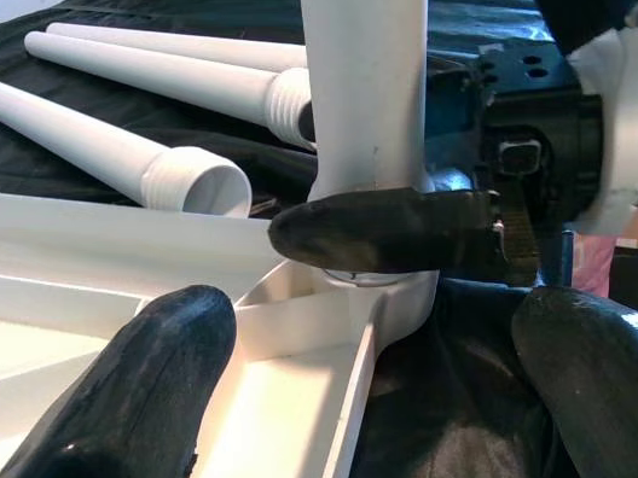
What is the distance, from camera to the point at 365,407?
17.6cm

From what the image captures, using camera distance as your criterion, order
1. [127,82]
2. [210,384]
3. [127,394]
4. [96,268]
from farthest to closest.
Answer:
1. [127,82]
2. [96,268]
3. [210,384]
4. [127,394]

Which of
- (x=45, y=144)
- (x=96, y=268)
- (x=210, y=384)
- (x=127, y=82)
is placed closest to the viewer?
(x=210, y=384)

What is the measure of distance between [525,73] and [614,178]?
4.1cm

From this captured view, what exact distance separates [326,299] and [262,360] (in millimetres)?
34

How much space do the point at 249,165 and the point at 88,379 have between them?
23.8 cm

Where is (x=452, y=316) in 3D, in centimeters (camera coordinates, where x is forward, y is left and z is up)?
(19.7, -5.5, -3.2)

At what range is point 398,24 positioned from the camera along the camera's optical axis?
0.426 ft

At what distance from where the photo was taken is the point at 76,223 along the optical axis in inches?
9.37

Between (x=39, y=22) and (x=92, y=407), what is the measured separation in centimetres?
60.0

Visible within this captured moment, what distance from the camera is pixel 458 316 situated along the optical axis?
7.74 inches

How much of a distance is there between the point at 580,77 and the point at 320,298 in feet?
0.351

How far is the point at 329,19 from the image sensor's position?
132 millimetres

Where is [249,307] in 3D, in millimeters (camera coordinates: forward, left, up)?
(173, 24, -24)

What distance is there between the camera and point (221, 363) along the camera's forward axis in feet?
0.308

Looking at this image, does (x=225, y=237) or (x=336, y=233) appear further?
(x=225, y=237)

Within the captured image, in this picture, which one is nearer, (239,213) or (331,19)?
(331,19)

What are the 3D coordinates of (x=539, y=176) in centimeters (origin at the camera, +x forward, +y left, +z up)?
(14.6, -6.7, 1.9)

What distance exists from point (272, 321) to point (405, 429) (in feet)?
0.201

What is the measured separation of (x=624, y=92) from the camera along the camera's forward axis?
128 millimetres

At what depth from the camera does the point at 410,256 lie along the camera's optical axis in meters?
0.144

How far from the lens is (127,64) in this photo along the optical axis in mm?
384

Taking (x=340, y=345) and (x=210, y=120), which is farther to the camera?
(x=210, y=120)
